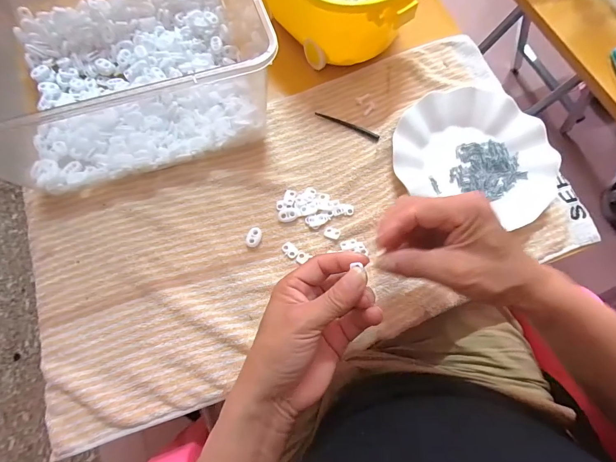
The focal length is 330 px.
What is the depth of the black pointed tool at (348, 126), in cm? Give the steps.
Edges: (316, 111), (379, 139)
Physical size across the view ≈ 8.6 cm
Apparent size = √((379 − 316)² + (139 − 111)²) = 69 px
Depth = focal length × physical size / apparent size = 330 × 8.6 / 69 = 41.1 cm
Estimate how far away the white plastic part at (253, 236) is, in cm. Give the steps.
Edges: (253, 227), (253, 248)
Physical size across the view ≈ 2.3 cm
Apparent size = 248 − 227 = 21 px
Depth = focal length × physical size / apparent size = 330 × 2.3 / 21 = 36.1 cm
